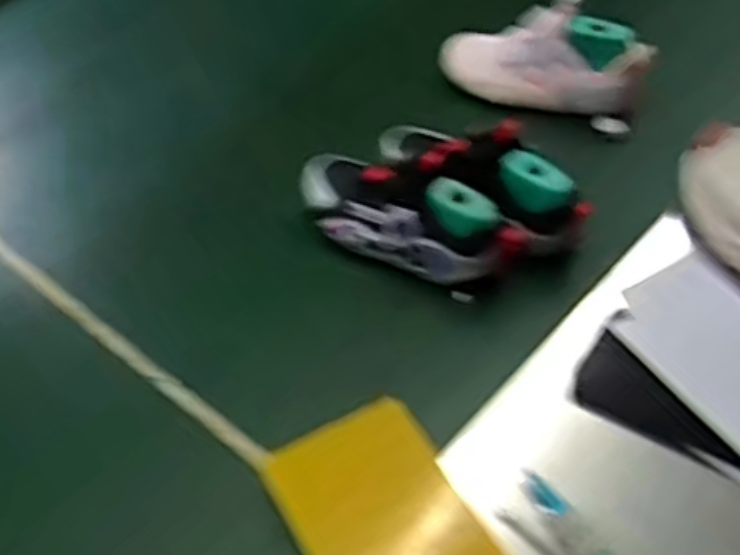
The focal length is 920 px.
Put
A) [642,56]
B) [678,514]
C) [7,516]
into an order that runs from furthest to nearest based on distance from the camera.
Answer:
[642,56] > [7,516] > [678,514]

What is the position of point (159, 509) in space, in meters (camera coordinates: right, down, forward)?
(-0.173, 0.192, 0.756)

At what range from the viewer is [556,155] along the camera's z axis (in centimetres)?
89.0

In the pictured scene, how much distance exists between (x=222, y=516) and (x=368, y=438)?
0.24 m

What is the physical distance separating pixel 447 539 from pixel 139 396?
0.32 m

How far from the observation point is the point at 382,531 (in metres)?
0.56

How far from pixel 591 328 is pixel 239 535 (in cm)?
33.5

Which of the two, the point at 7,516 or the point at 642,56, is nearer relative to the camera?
the point at 7,516

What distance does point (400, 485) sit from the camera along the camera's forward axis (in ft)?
1.88

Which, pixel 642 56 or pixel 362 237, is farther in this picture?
pixel 642 56

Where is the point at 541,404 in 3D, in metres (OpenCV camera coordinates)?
(0.117, 0.087, 0.635)

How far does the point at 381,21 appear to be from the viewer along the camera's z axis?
157.9 centimetres

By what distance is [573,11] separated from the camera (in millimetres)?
831

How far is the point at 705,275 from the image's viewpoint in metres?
0.67

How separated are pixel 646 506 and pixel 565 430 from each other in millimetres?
69

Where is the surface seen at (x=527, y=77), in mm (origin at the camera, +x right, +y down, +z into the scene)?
(143, -182, 842)

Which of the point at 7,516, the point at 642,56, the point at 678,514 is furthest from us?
the point at 642,56

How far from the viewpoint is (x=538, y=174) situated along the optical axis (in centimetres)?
70.7

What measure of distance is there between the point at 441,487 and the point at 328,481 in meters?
0.07

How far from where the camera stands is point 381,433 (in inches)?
22.99

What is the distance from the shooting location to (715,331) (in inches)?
24.81

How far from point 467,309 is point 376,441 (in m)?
0.18

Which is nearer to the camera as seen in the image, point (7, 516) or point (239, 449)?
point (239, 449)
